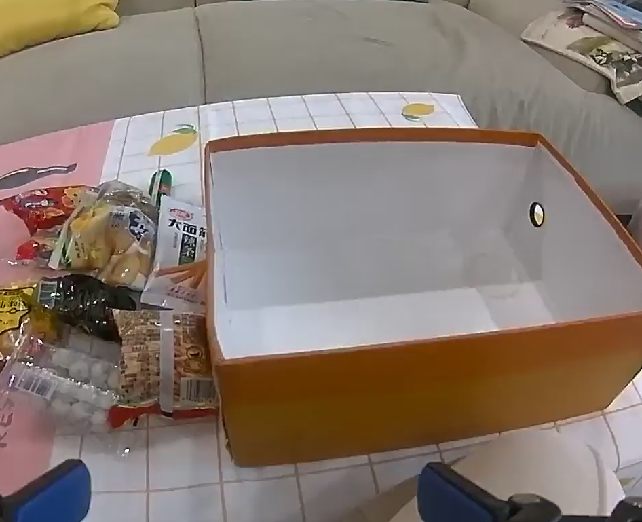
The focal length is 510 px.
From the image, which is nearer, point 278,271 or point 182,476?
point 182,476

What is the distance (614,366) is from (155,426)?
31.9 centimetres

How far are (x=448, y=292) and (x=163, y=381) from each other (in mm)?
247

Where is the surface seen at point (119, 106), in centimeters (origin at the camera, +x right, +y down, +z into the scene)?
(-29.7, -24.5, 71.0)

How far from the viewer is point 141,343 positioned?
12.45 inches

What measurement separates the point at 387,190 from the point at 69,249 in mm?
268

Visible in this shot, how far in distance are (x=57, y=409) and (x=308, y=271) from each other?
231 millimetres

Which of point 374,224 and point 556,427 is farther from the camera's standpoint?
point 374,224

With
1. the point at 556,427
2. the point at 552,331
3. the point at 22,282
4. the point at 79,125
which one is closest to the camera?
the point at 552,331

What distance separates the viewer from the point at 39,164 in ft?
1.913

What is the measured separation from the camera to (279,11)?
1.015 metres

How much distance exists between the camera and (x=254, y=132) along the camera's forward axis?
2.049 ft

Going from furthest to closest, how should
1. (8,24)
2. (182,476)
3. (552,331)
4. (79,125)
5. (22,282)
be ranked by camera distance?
(8,24) > (79,125) > (22,282) > (182,476) > (552,331)

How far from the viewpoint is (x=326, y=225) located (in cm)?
44.7

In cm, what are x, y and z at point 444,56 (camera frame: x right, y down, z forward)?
(22.3, -36.6, 83.7)

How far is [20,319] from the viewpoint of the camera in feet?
1.166

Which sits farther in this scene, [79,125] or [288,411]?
[79,125]

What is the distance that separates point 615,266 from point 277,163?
0.894 feet

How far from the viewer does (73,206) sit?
46.2cm

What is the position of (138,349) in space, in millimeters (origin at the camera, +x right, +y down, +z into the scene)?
(-119, 56, 314)

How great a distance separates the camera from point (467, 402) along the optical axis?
0.952ft

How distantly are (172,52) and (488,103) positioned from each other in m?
0.562

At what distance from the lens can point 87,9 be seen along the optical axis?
936 millimetres
